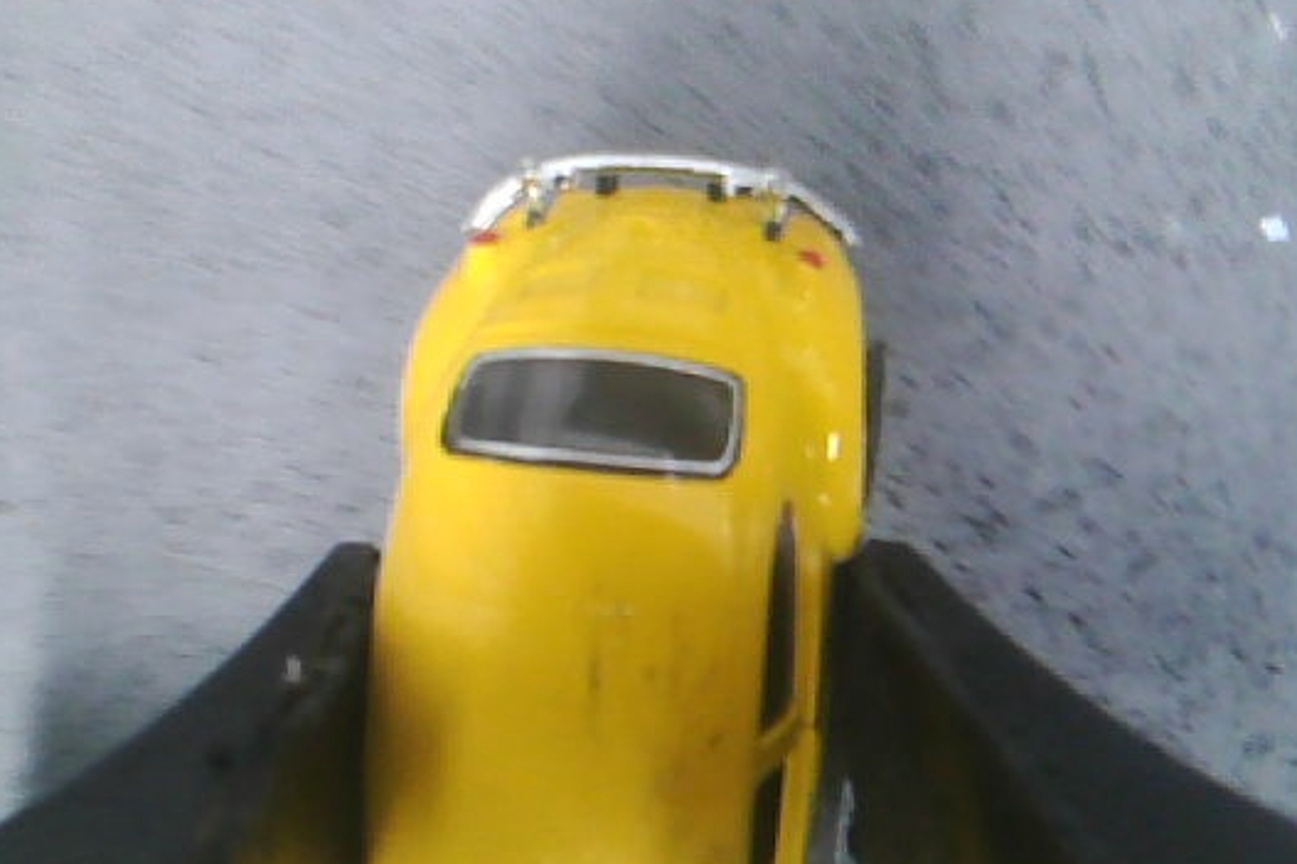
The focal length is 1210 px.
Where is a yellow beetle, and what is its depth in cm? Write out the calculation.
Location: (633, 491)
Edges: (385, 563), (827, 592)
Size in the image = √((827 − 385)² + (592 − 563)²) = 443 px
Real size ≈ 3.7 cm
Depth = focal length × real size ÷ size in the image = 1210 × 3.7 ÷ 443 = 10.1 cm
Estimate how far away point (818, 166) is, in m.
0.21
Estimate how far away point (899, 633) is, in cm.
9.3
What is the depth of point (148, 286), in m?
0.27
